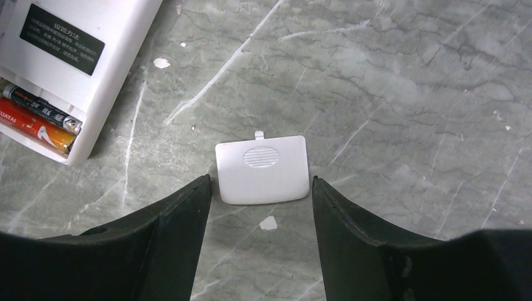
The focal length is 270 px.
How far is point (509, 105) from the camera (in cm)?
14.4
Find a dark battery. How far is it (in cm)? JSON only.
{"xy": [15, 93], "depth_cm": 13.5}
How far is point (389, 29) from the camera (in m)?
0.139
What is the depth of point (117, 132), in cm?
15.1
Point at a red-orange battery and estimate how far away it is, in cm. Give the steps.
Pixel: (21, 118)
Edge pixels: (29, 134), (39, 117)
Size in pixels = sqrt((39 - 29)**2 + (134 - 117)**2) = 20 px
Actual size ~ 1.0 cm
Distance from the camera = focal length * actual size / size in pixels = 270 * 1.0 / 20 = 13.5 cm
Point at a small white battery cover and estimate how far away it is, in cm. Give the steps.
Pixel: (261, 164)
Edge pixels: (218, 172), (306, 162)
Size in pixels = sqrt((306 - 218)**2 + (172 - 162)**2) = 89 px
Actual size ~ 5.0 cm
Distance from the camera = focal length * actual size / size in pixels = 270 * 5.0 / 89 = 15.2 cm
